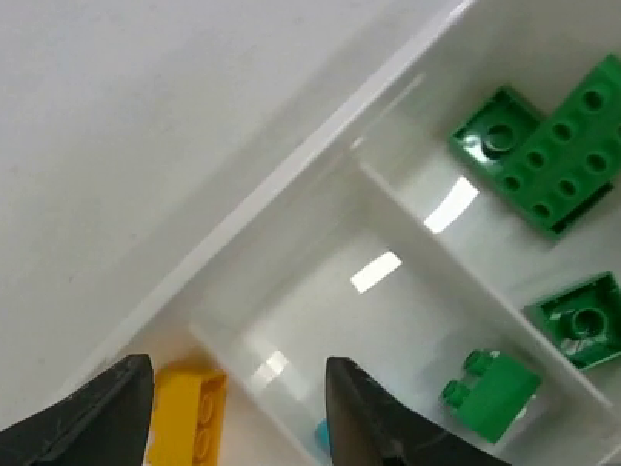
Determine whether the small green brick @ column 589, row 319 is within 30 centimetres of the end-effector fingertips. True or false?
True

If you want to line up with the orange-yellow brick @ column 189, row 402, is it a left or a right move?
Left.

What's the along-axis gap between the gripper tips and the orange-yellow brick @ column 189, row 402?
That'd be 48 millimetres.

